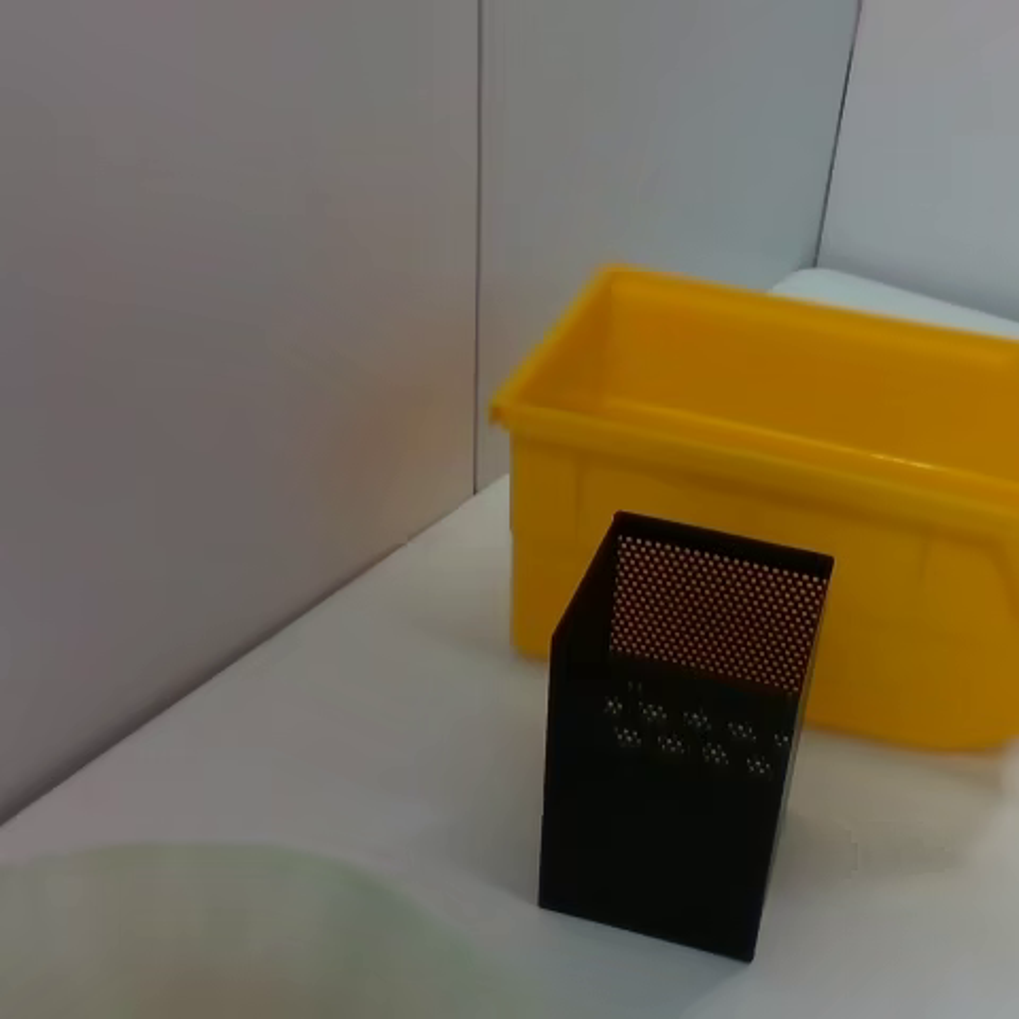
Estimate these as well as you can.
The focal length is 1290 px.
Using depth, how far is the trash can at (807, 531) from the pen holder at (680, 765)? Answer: 11.1 centimetres
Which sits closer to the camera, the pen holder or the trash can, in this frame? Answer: The pen holder
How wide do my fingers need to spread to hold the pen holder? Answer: 7.2 centimetres
